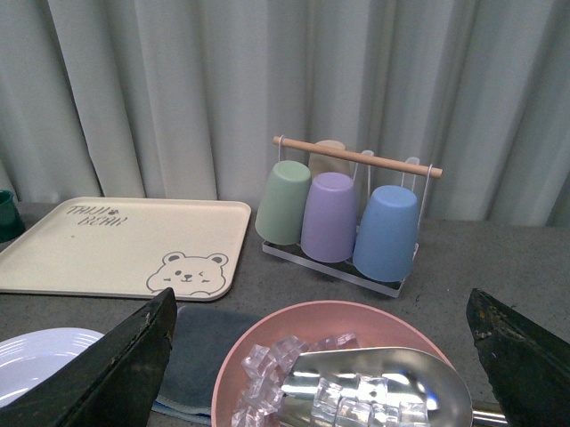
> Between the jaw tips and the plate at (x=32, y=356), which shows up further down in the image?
the plate at (x=32, y=356)
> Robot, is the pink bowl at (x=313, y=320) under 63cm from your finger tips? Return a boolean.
true
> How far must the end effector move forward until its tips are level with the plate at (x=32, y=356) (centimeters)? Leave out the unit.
18.5
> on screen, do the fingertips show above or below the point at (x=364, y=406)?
above
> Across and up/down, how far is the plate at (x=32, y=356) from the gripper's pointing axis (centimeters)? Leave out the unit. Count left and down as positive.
(+29.1, +26.1)
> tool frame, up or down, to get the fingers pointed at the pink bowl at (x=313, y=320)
down
